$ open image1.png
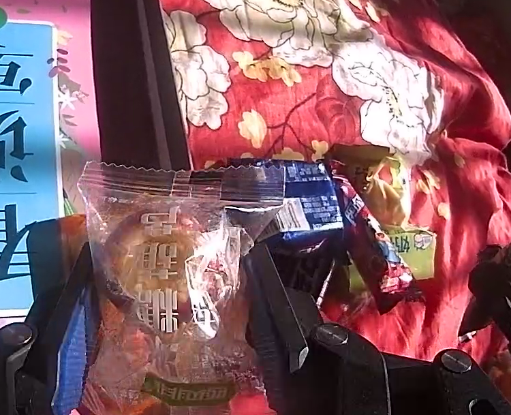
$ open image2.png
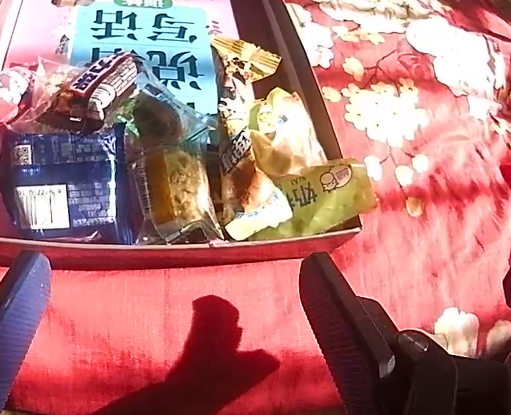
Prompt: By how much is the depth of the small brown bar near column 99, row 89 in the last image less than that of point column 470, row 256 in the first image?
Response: 0.146 m

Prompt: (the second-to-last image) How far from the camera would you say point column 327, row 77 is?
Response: approximately 0.304 m

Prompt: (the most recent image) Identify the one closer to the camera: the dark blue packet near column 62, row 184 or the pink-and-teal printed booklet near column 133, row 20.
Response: the dark blue packet

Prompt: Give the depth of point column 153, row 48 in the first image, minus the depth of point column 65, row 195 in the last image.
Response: 0.042 m

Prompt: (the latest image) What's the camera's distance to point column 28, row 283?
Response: approximately 0.094 m

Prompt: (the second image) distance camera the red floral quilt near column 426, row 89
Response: approximately 0.361 m

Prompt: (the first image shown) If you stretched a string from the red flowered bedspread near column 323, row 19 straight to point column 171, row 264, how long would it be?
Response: approximately 0.314 m

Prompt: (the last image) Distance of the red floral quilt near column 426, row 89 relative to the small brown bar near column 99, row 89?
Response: approximately 0.294 m

